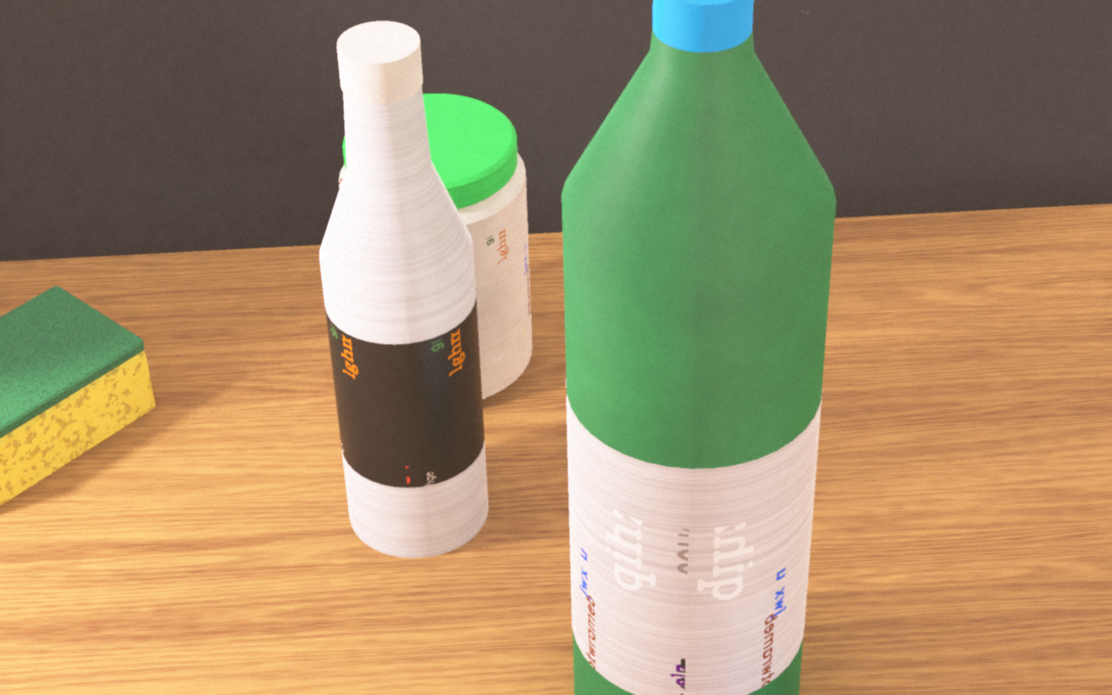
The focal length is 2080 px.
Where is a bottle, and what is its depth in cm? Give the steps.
Position in the image: (694, 370)
Edge pixels: (565, 347), (824, 347)
Size in the image = 824 - 565 = 259 px
True size ≈ 8.5 cm
Depth = focal length * true size / size in the image = 2080 * 8.5 / 259 = 68.3 cm
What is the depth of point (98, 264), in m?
1.04
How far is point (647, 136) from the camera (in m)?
0.63
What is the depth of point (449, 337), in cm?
80.7
